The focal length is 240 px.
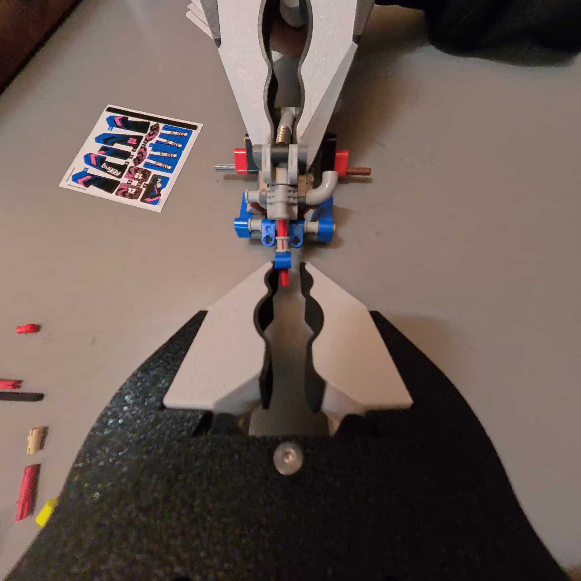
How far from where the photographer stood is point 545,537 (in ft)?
0.373

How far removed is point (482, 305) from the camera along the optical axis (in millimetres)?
142

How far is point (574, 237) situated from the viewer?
0.488ft

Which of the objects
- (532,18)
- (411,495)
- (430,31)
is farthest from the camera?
(430,31)

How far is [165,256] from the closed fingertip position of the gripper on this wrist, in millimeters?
84

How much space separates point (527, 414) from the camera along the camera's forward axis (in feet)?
0.416

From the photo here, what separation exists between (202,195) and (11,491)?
201mm

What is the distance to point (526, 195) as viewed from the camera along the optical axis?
0.518ft

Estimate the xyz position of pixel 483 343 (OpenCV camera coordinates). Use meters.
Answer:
(0.109, 0.030, 0.137)

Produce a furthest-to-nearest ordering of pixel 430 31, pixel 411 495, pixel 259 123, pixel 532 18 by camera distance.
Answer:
pixel 430 31, pixel 532 18, pixel 259 123, pixel 411 495

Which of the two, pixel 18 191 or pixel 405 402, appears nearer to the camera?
pixel 405 402

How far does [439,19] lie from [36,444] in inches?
14.91

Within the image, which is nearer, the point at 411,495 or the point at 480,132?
the point at 411,495

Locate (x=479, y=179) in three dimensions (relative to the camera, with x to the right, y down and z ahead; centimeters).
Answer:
(12.6, -7.4, 16.3)

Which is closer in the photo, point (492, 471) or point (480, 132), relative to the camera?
point (492, 471)

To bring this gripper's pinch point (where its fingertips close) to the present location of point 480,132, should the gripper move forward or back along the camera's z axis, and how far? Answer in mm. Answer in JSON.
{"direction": "forward", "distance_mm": 19}

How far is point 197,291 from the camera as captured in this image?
0.155 meters

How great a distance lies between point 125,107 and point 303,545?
0.282 m

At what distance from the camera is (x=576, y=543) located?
0.369 feet

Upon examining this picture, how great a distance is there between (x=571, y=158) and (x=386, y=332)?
0.199 m

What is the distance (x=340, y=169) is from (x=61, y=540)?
0.180 meters

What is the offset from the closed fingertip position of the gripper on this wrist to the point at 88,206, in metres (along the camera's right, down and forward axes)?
(-0.146, -0.046, 0.023)

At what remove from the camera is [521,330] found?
0.138 metres

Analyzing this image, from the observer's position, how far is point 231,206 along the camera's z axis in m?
0.169

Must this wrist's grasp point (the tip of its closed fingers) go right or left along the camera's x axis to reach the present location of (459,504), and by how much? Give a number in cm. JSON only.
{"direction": "right", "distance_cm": 3.0}

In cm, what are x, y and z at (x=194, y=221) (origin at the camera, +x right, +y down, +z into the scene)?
(-6.6, -4.7, 16.8)

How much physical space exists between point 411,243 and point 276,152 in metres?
0.100
